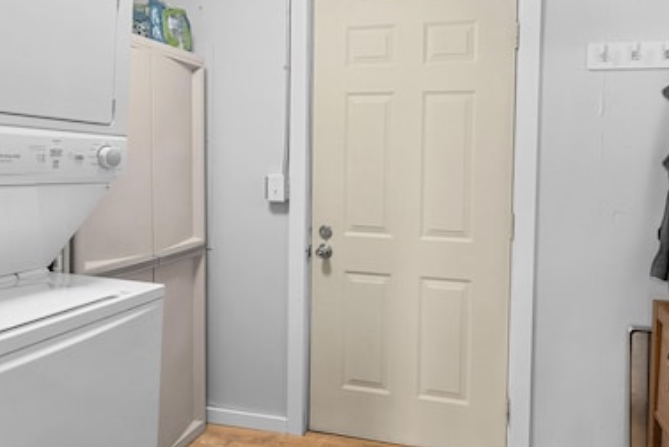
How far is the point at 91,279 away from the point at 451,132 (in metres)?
1.36

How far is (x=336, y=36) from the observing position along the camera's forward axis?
2.08m

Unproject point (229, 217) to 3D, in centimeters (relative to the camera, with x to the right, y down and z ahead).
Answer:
(-47, -4, 238)

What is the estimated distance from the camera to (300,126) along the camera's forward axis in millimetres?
2165

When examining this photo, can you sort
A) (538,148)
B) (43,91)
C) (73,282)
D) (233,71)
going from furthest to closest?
(233,71), (538,148), (73,282), (43,91)

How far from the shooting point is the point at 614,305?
5.91ft

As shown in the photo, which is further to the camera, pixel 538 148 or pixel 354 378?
pixel 354 378

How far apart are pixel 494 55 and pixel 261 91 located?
106cm

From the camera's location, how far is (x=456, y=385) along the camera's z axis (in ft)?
6.95

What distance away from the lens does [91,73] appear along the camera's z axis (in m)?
1.32

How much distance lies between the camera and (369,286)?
2201mm

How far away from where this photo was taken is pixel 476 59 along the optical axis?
187 centimetres

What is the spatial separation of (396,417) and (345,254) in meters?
0.76

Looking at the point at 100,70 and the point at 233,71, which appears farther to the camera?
the point at 233,71

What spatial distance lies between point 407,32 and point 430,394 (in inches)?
62.1

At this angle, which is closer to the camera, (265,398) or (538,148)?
(538,148)

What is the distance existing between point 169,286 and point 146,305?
0.86 m

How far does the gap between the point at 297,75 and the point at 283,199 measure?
1.84 ft

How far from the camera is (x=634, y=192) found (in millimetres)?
1713

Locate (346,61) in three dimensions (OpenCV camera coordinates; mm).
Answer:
(63, -723, 2082)

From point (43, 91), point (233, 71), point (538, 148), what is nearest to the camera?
point (43, 91)

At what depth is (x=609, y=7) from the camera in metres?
1.64

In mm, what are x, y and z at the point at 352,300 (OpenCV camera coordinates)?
(97, 339, 2244)
